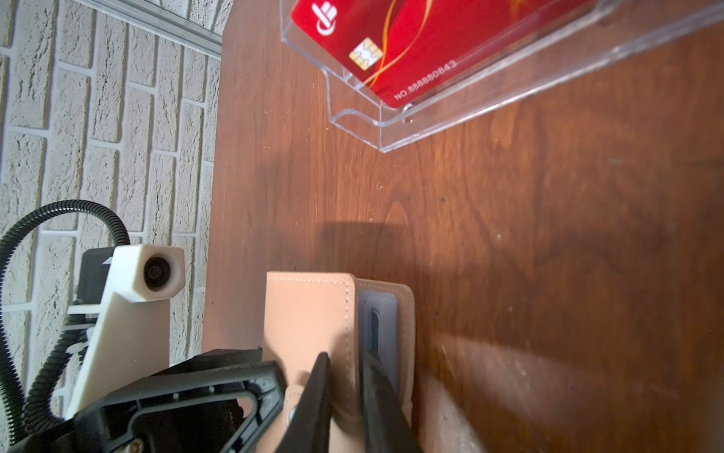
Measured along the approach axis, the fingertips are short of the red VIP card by 0.035m.
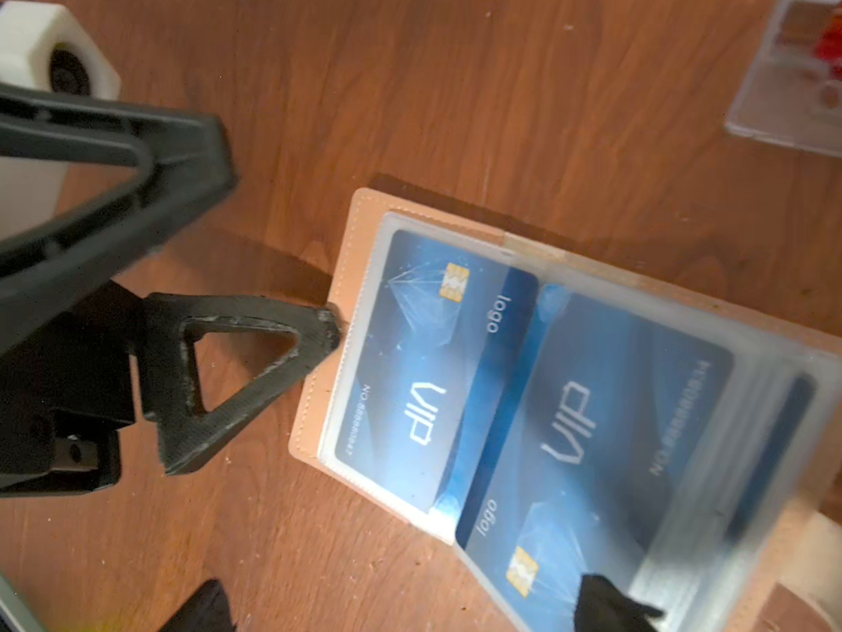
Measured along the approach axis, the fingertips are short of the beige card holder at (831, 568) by 0.025m.
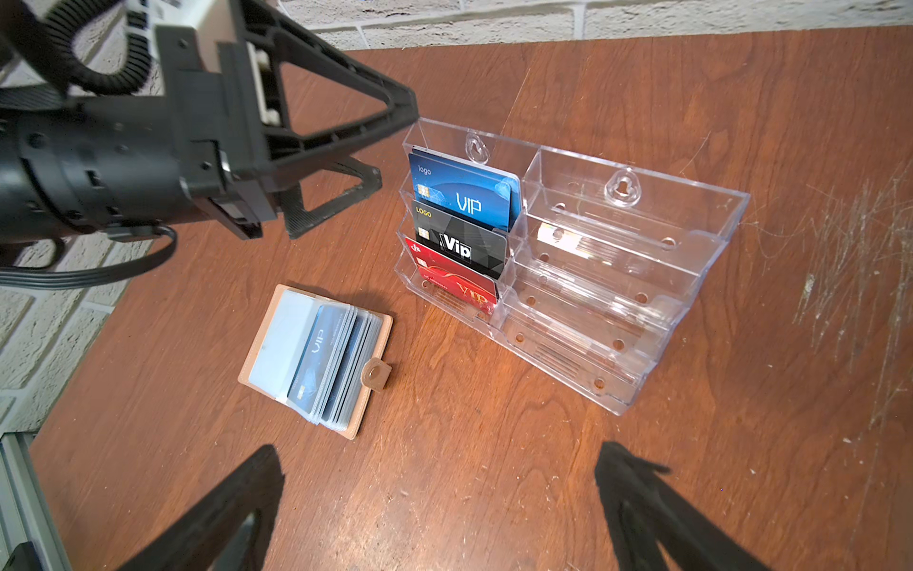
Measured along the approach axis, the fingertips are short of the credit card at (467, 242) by 0.157m.
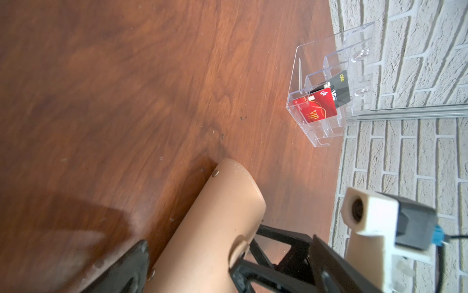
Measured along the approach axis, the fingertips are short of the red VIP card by 0.218m.
